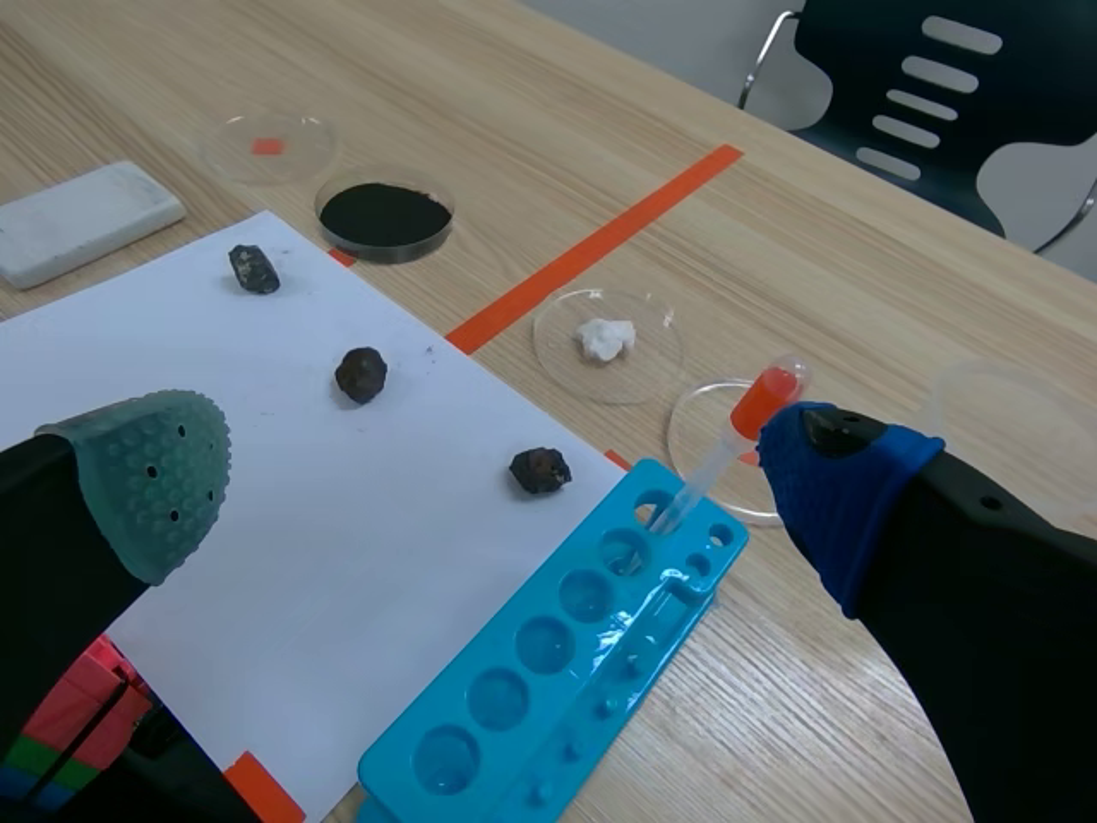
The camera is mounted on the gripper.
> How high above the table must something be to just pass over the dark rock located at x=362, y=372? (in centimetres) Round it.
2 cm
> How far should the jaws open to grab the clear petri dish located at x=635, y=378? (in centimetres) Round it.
9 cm
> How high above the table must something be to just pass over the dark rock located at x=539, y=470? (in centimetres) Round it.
2 cm
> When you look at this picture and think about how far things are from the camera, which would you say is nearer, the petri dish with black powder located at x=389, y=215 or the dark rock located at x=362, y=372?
the dark rock
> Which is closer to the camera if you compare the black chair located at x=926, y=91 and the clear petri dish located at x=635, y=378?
the clear petri dish
